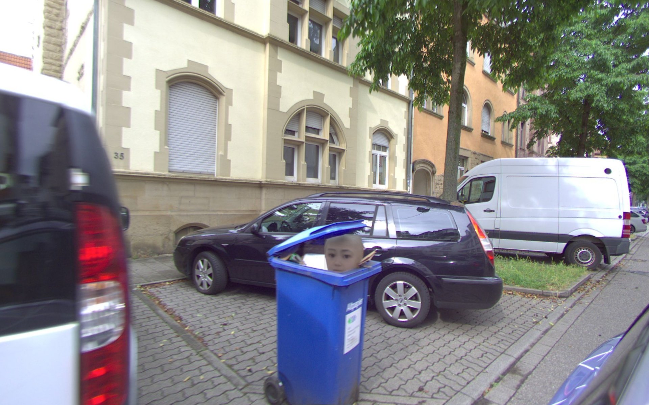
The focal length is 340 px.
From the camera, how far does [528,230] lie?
822cm

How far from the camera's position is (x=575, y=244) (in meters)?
8.00

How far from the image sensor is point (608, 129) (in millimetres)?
17213

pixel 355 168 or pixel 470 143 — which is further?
pixel 470 143

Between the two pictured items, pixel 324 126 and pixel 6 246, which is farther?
pixel 324 126

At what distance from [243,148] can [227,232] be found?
4.29m

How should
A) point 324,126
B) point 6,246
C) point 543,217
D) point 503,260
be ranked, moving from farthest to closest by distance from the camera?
point 324,126 → point 543,217 → point 503,260 → point 6,246

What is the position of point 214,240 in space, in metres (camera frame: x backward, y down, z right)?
(-4.69, 0.57, -1.48)

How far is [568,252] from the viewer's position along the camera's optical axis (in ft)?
26.8

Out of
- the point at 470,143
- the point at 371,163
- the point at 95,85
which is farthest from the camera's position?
the point at 470,143

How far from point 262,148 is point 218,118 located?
4.42 feet

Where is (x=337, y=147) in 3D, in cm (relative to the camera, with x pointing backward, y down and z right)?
(-1073, -158, 54)

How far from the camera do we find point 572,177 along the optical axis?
8067 mm

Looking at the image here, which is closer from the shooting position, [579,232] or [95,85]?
[95,85]

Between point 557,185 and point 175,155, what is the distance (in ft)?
29.8

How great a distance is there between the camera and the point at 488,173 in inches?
340

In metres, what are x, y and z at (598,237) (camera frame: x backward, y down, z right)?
(-8.08, 0.89, 6.70)

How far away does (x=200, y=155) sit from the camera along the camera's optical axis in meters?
8.06

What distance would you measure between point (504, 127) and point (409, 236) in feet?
72.9

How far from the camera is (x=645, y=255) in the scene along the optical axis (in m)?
10.8

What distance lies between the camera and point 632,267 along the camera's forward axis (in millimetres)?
8487

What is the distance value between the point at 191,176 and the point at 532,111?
49.8 ft

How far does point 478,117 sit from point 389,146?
8.68 meters
